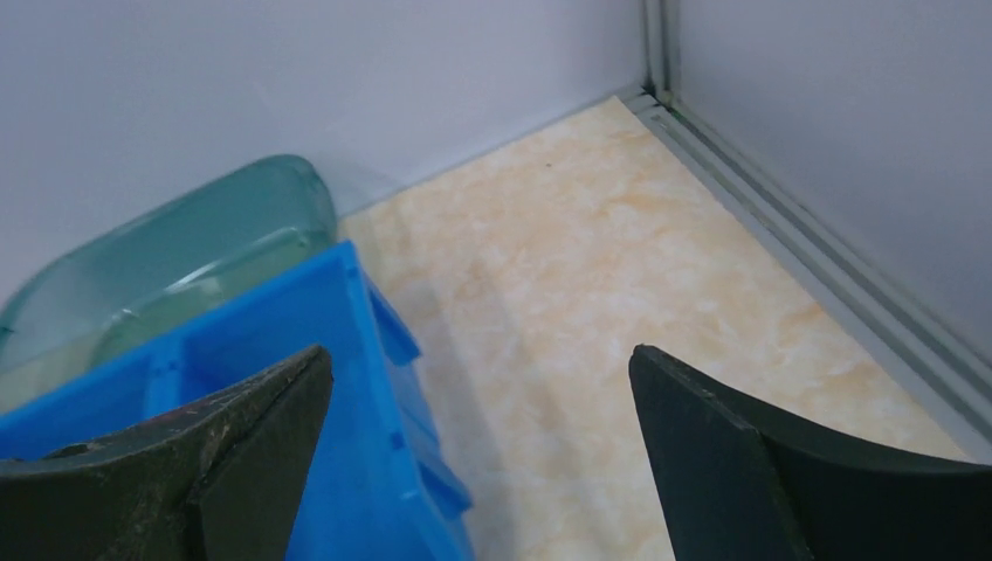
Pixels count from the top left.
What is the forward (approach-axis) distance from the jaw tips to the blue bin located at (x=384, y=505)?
3.0 centimetres
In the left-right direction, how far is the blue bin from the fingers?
7.5 centimetres left
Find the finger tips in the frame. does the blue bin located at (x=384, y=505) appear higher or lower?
lower
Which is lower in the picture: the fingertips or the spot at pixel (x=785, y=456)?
the spot at pixel (x=785, y=456)
